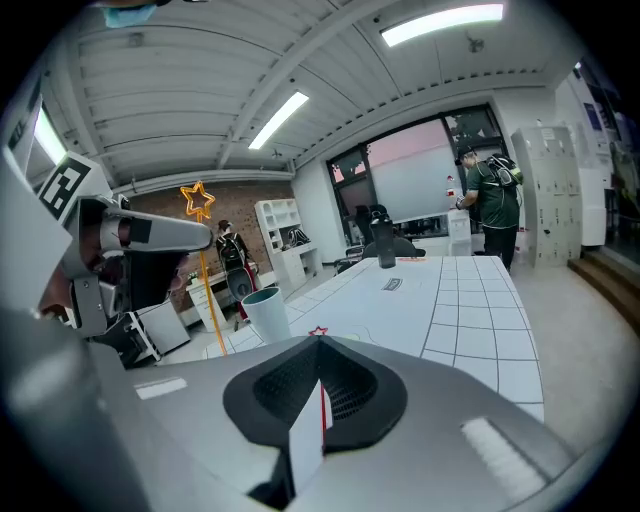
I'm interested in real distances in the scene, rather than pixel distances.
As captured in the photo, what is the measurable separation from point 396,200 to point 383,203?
0.272 metres

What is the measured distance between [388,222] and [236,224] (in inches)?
120.94

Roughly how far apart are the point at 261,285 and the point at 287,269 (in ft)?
1.944

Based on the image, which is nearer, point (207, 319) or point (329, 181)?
point (207, 319)

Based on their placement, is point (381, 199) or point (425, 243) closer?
point (425, 243)

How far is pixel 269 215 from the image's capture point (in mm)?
3066

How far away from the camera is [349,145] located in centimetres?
269.5

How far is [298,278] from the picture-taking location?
3143mm

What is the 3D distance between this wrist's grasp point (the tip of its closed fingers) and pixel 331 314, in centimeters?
28.4

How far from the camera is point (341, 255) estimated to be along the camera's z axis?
11.596 ft

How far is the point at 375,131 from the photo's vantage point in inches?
88.60

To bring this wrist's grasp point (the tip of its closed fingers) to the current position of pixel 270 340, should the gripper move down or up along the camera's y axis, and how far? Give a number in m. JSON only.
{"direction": "down", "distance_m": 0.108}

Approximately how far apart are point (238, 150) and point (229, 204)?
1.069 metres

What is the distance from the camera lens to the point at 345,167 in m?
3.078

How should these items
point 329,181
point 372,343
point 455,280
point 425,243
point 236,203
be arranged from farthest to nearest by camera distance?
point 329,181 → point 236,203 → point 425,243 → point 455,280 → point 372,343

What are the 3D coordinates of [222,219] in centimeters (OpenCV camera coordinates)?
(-192.0, -80.0, 260.7)

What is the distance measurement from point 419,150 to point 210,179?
3812 millimetres

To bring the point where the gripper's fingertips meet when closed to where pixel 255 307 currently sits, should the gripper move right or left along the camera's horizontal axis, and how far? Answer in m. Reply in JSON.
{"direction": "left", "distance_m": 0.107}

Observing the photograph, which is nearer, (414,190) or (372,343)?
(372,343)

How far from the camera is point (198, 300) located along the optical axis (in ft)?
6.124

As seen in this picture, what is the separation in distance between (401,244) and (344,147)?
2.786 meters

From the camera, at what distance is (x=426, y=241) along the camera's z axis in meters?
2.357

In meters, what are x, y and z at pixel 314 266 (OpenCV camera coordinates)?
(-0.149, 0.151, 3.621)

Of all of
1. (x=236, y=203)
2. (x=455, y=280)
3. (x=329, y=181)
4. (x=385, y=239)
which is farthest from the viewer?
(x=329, y=181)

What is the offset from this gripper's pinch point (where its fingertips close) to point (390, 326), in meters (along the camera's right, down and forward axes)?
(0.146, 0.079, 0.166)

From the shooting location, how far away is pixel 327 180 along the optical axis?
3239 mm

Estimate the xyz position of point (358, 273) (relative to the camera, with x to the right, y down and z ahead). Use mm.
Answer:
(155, 54, 609)
